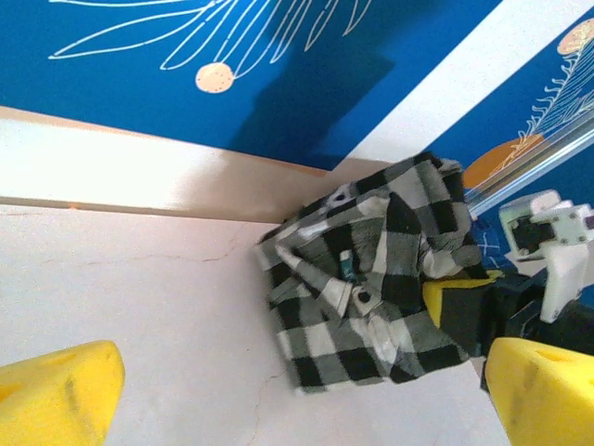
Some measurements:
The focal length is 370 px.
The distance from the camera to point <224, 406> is 40 centimeters.
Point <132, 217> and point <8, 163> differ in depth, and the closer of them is point <8, 163>.
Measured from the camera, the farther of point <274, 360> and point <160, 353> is point <274, 360>.
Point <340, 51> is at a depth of 36 centimeters.
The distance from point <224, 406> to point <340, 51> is 39 centimeters.
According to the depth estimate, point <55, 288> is 36 centimeters from the camera.
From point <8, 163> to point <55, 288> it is 13 centimeters.
